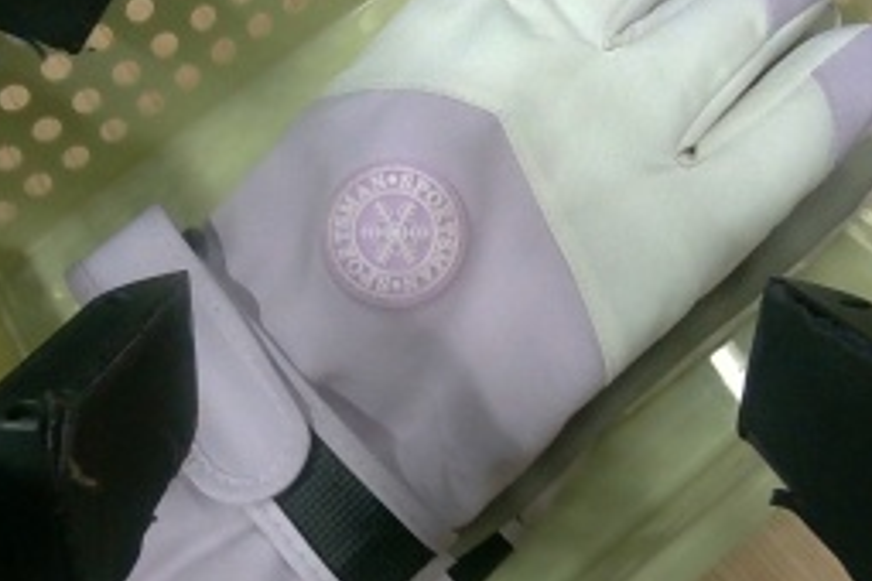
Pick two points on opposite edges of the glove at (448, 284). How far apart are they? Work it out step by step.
True span ≈ 8.8 cm
Endpoints: (291, 126), (573, 409)
Span in the image = √((573 - 291)² + (409 - 126)²) = 400 px
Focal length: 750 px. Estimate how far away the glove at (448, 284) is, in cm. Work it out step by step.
Depth = focal length · true span / span in the image = 750 · 8.8 / 400 = 16.5 cm
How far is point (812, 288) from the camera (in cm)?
8.8
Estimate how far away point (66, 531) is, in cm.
6.4
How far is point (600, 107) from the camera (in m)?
0.156
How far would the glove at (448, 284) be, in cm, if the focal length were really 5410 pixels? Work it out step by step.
Depth = focal length · true span / span in the image = 5410 · 8.8 / 400 = 119.0 cm
